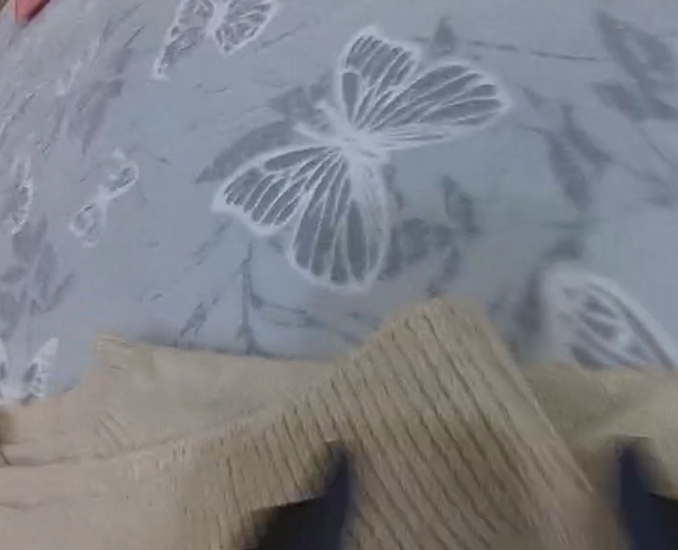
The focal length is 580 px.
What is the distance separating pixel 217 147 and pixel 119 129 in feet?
0.410

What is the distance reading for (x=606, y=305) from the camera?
158mm

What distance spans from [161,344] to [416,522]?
160 millimetres

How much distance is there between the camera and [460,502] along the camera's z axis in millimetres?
126

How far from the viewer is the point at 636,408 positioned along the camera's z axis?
5.04 inches

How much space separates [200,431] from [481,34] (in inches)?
7.77

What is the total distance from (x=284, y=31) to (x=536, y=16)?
0.151m

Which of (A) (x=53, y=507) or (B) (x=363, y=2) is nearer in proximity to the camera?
(A) (x=53, y=507)

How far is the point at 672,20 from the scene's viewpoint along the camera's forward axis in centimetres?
18.8

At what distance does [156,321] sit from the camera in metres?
0.261

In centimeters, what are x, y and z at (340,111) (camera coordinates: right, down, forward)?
(-0.2, -7.3, 25.5)

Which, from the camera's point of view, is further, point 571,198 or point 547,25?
point 547,25

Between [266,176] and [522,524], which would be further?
[266,176]

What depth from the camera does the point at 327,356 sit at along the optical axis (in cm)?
20.2

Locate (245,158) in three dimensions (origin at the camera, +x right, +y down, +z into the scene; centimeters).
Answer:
(-4.7, -5.6, 27.7)

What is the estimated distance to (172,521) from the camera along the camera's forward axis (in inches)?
7.22

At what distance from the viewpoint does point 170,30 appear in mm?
408

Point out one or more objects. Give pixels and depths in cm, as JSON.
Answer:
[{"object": "sweater", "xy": [444, 479], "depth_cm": 13.0}]
